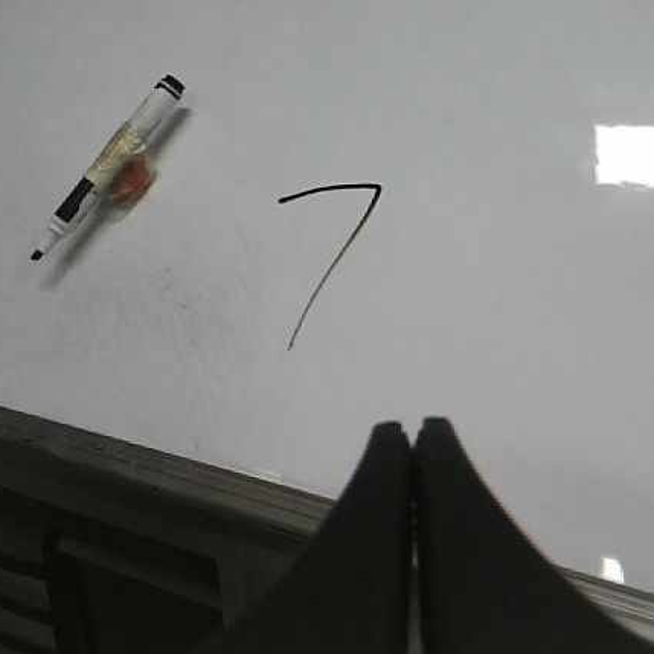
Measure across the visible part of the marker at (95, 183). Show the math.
Actual size ≈ 13.9 cm
Opposite edges: (32, 259), (180, 83)
Size in pixels = sqrt((180 - 32)^2 + (259 - 83)^2) = 230 px
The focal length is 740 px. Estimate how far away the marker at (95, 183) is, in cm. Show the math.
Distance from the camera = focal length * actual size / size in pixels = 740 * 13.9 / 230 = 44.7 cm
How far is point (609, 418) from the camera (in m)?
0.33
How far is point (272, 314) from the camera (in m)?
0.40
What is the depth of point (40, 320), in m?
0.45
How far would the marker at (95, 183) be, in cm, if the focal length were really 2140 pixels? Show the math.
Distance from the camera = focal length * actual size / size in pixels = 2140 * 13.9 / 230 = 129.3 cm
